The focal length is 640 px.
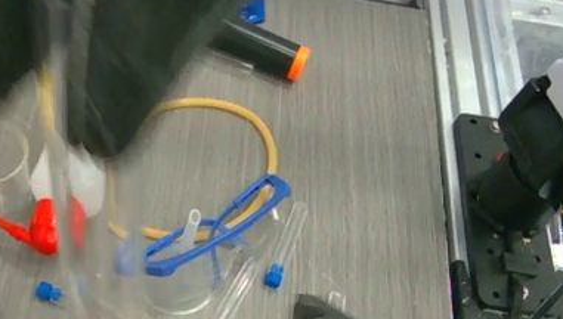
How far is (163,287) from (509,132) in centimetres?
28.9

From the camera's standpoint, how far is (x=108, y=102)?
87mm

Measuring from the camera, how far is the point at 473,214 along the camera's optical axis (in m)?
0.59

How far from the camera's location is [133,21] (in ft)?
0.28

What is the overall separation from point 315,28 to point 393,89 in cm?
10.3

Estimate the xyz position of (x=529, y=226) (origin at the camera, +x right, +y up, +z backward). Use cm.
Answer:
(20.3, -5.8, -58.0)

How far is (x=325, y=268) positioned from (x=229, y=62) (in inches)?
9.03

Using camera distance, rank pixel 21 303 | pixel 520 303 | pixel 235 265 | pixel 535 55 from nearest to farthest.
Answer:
pixel 21 303, pixel 235 265, pixel 520 303, pixel 535 55

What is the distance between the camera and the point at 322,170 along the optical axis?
1.956 feet

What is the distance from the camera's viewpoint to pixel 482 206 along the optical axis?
59.0 cm

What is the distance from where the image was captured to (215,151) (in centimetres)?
57.8

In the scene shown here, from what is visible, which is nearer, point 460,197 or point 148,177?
point 148,177

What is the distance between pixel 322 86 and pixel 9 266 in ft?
1.14

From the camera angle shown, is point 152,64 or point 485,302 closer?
point 152,64

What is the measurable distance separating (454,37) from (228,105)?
0.27 metres

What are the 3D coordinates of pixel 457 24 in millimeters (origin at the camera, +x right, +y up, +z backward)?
(182, 142, -751)

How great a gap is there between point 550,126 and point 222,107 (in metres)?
0.27

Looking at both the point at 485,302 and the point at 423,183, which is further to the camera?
the point at 423,183

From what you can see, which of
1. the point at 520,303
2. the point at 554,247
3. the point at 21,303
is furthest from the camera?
the point at 554,247

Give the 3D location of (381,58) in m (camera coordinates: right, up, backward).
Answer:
(0.097, 0.101, -0.697)

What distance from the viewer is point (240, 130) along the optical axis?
600 mm

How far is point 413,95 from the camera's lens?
67.7cm

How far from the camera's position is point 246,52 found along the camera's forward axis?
2.084ft
